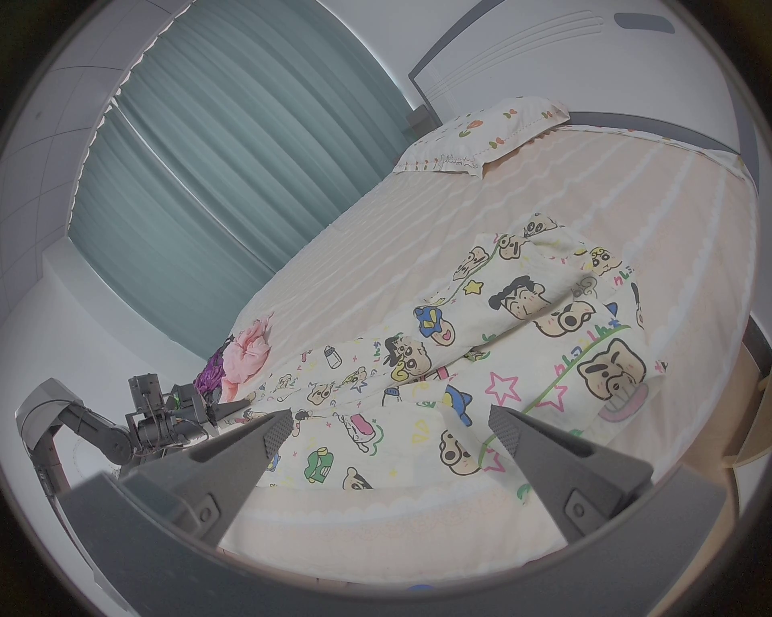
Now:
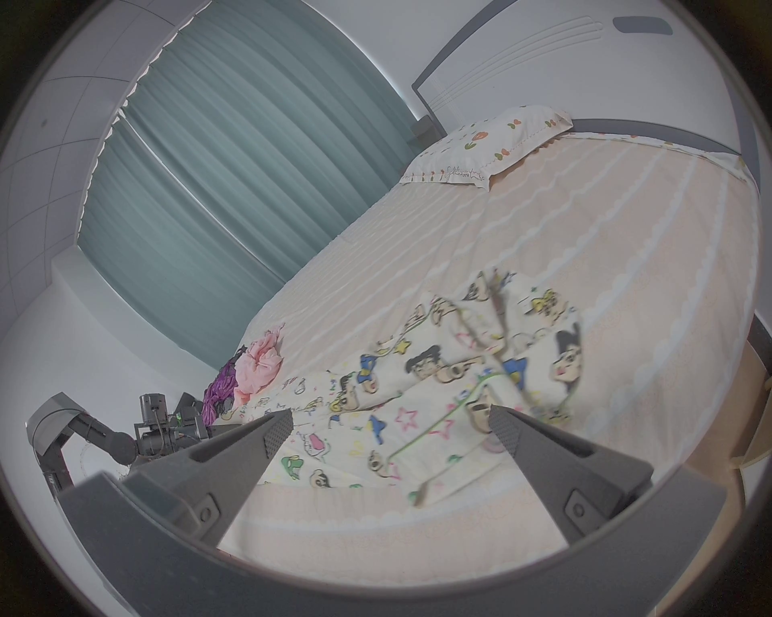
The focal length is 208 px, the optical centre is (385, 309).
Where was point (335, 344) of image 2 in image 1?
[322, 331]
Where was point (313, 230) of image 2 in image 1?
[307, 221]
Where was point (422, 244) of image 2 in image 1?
[413, 230]
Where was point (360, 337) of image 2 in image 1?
[347, 323]
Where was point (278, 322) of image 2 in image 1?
[267, 311]
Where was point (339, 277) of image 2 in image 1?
[328, 265]
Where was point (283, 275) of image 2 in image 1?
[274, 267]
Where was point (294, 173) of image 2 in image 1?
[286, 161]
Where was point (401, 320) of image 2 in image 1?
[389, 305]
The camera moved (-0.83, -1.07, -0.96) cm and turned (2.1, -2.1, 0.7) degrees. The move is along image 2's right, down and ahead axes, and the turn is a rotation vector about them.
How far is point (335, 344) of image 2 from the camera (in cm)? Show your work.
In image 1: (322, 331)
Lens distortion: small
Corrected for the turn = (322, 331) rotated by (-2.1, 2.1, -0.7) degrees = (330, 339)
Parallax in x = 330 - 335 = -5 px, too small to triangulate
Depth by eye ≈ 41.9 cm
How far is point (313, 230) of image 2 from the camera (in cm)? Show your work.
In image 1: (307, 221)
Lens distortion: too large to triangulate
Depth by eye ≈ 152.2 cm
